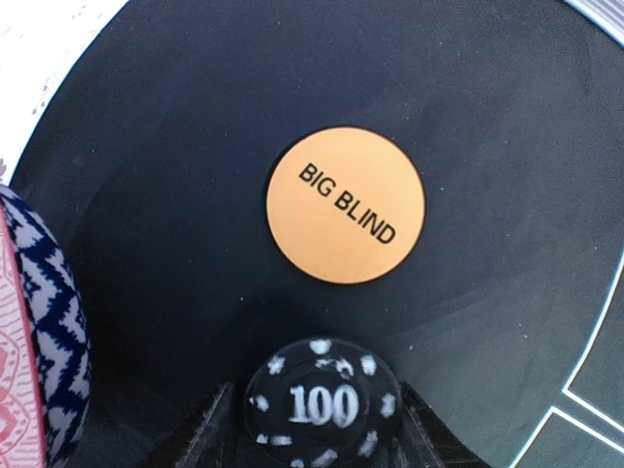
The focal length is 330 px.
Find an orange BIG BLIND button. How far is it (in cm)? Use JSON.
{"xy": [345, 197], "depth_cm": 9.9}
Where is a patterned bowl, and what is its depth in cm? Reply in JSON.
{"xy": [44, 341], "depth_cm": 5.4}
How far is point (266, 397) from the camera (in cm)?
7.7
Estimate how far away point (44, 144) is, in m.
0.115
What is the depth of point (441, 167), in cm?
10.1
